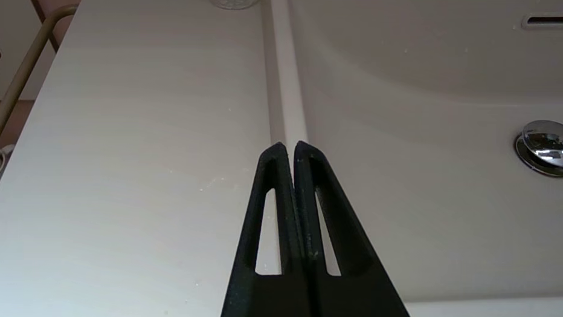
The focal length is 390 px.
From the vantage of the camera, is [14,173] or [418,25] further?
[418,25]

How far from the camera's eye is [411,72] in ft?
1.536

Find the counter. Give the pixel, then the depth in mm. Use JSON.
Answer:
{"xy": [128, 150], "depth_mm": 321}

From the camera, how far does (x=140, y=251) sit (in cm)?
26.2

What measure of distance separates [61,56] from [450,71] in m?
0.434

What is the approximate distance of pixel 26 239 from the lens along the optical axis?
0.850ft

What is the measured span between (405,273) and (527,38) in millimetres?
312

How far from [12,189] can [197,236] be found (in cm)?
15.0

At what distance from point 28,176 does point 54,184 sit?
0.024m

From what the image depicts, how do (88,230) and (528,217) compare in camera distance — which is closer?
(88,230)

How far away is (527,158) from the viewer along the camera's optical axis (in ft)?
1.424

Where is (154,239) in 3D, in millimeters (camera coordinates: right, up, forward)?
(-91, -58, 269)

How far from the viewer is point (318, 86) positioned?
0.419 metres

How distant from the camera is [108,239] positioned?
10.45 inches

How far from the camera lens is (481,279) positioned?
337 mm

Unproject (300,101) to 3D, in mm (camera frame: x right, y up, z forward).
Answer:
(13, 42, 291)

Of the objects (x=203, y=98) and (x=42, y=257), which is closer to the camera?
(x=42, y=257)

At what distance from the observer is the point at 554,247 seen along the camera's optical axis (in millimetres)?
368
